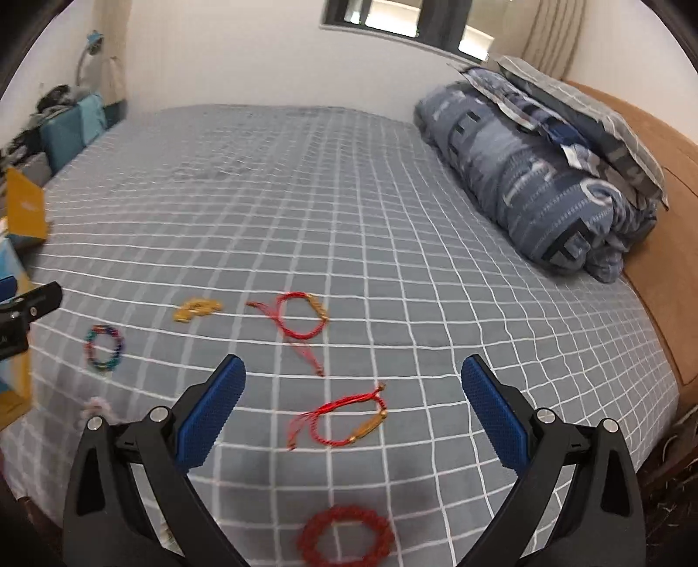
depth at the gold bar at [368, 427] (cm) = 22.6
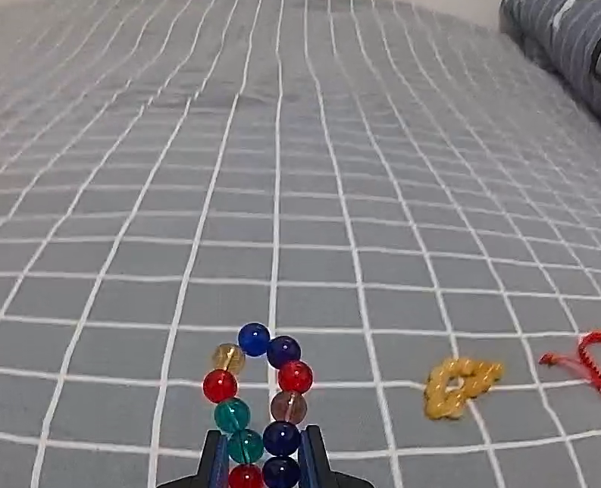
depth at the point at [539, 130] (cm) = 64.1
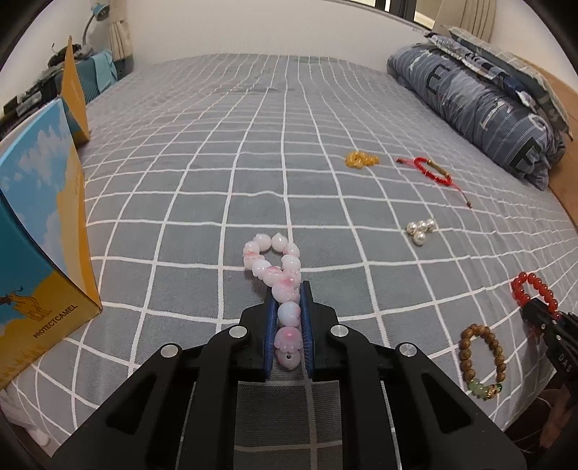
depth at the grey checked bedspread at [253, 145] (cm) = 25.3
